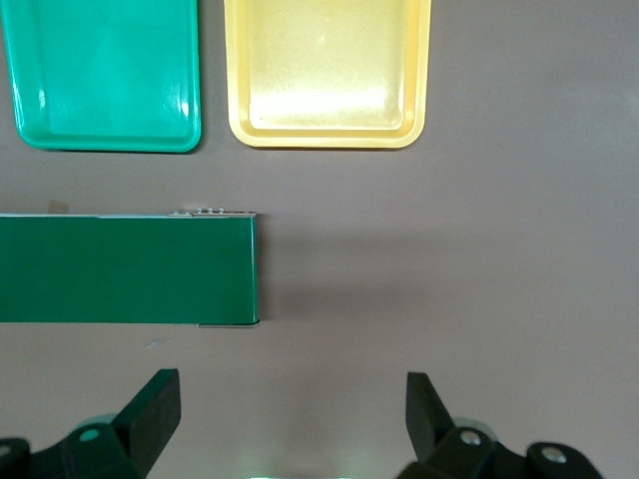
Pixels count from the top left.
Which is the closer of the two, the surface at 315,412 or the surface at 376,32?
The surface at 376,32
How far into the scene is the surface at 205,445, counting from the camera? Report lengths in cm.
65.3 cm
What's the as-the-crow-flies distance from the surface at 604,377 to the surface at 166,211? Report lengths in cm.
74.6 cm
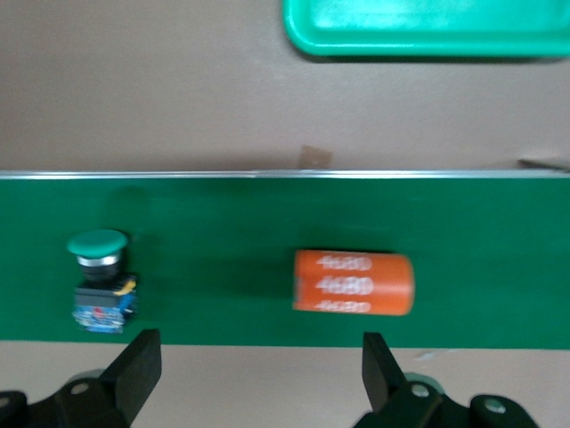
Which is the closer of the two, the surface at 15,360 or the surface at 495,168?
The surface at 495,168
How far into the scene is the surface at 174,79, counting from the camera? Report lengths in cm.
30.1 cm
What's the as-the-crow-flies distance from the surface at 131,70 to the surface at 174,79? Report lengths in cm.
3.8 cm
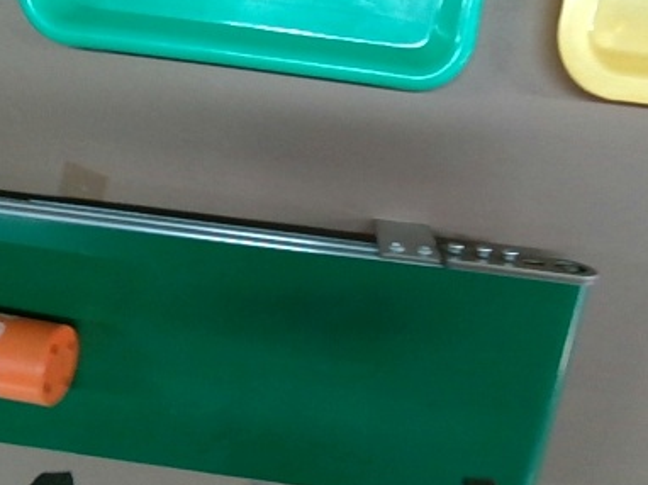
How far into the scene is the surface at 136,292, counting from the camera? Report lengths in cm.
35.8 cm
What's the as-the-crow-flies distance from the surface at 121,73 to the surface at 423,329? Report lengths in cm.
23.2 cm
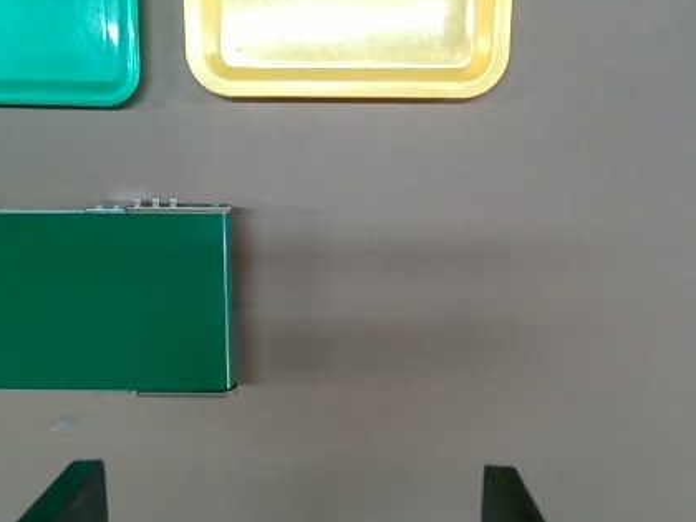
How far into the scene is the surface at 4,267, counting from the camera? Report lengths in cm.
51.0 cm
What's the as-the-crow-flies distance from the surface at 242,411 to the surface at 4,267? Report lengths in cm.
24.7 cm
